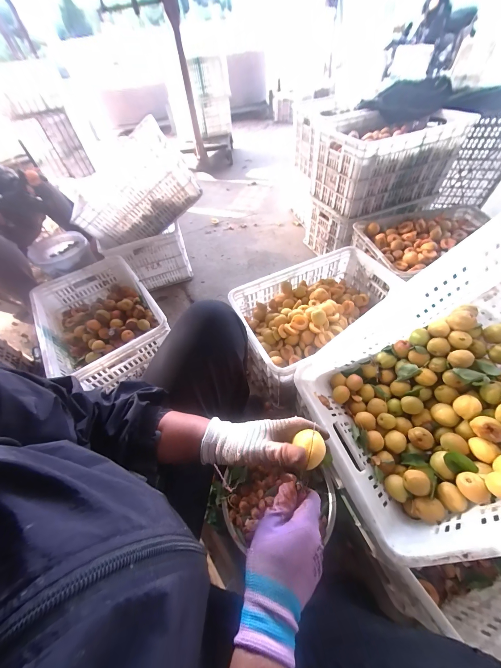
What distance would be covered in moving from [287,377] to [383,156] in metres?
0.791

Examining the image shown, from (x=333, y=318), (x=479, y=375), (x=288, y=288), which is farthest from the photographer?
(x=288, y=288)

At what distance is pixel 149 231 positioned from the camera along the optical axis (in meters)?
1.298

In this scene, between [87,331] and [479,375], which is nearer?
[479,375]

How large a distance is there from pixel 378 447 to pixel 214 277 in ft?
3.788

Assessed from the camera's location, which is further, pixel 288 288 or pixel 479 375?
pixel 288 288

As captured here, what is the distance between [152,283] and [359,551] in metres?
1.444

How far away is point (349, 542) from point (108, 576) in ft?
2.276

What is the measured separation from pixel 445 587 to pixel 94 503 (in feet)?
2.299

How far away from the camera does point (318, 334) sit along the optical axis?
2.301 ft

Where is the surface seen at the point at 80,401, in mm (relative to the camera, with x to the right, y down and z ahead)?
(-224, 89, 313)

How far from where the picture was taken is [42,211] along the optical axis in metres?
1.320

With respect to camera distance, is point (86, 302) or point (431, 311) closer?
point (431, 311)

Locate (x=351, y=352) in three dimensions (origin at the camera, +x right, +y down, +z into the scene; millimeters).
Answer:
(241, 45, 569)

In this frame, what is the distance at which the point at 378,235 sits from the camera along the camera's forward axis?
926 mm

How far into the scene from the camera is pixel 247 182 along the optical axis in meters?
2.200

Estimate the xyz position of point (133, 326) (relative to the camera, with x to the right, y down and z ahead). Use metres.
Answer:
(-0.471, -0.030, 0.957)

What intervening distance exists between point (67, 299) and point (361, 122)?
4.855ft

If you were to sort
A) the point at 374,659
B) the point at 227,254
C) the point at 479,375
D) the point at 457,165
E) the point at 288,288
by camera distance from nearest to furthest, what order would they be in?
1. the point at 374,659
2. the point at 479,375
3. the point at 288,288
4. the point at 457,165
5. the point at 227,254

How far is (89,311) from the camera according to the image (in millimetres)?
1043

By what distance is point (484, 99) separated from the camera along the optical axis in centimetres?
82.5

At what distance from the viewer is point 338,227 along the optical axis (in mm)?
1052

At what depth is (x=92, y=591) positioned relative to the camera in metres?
0.112
